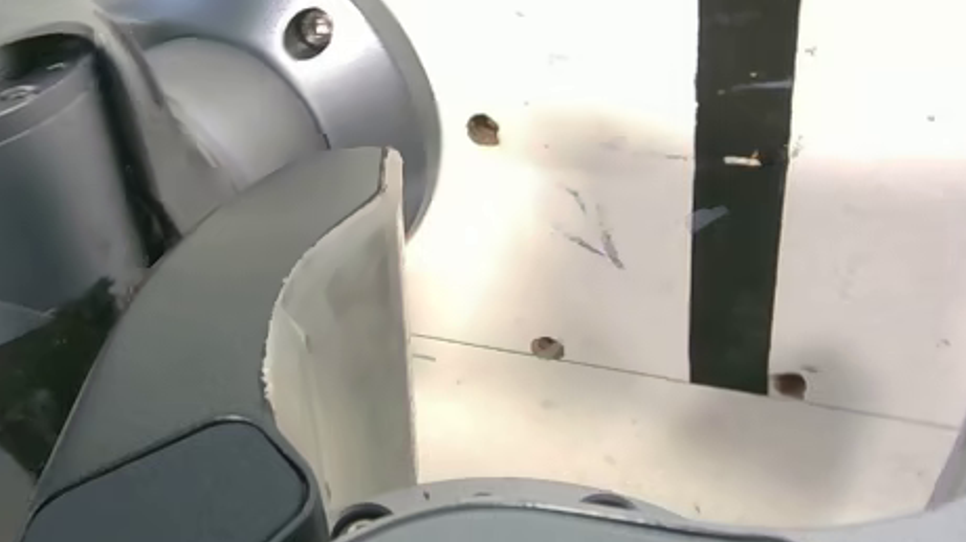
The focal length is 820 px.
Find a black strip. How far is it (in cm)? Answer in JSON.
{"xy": [755, 68], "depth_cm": 17.7}
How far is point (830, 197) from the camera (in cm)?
18.4
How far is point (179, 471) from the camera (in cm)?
7.0
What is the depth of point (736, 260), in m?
0.202
